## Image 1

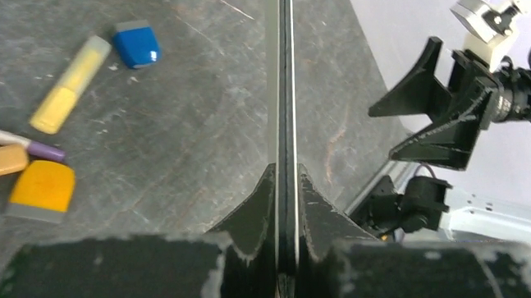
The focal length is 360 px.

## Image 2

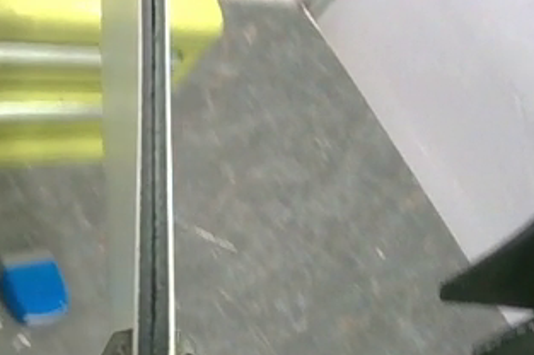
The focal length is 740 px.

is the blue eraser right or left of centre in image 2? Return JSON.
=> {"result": "left"}
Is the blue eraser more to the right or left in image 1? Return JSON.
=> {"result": "left"}
